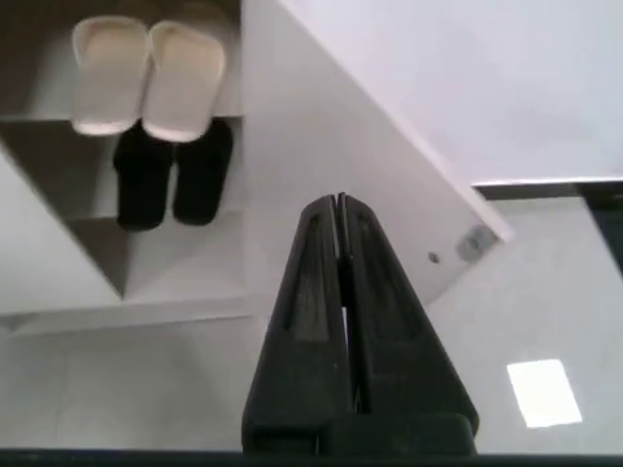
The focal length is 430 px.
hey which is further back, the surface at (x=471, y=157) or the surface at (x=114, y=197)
The surface at (x=471, y=157)

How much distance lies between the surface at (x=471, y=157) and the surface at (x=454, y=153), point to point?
4.9 centimetres

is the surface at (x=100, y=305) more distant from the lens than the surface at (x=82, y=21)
Yes

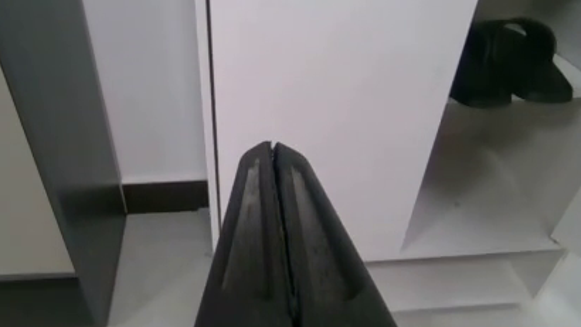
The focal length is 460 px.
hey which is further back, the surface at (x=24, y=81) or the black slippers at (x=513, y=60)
The black slippers at (x=513, y=60)

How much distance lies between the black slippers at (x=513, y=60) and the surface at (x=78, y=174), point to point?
56.3 centimetres

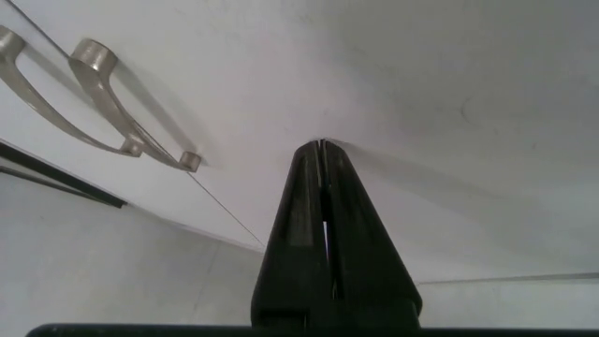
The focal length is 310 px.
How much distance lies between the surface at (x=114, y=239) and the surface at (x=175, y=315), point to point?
27.8 centimetres

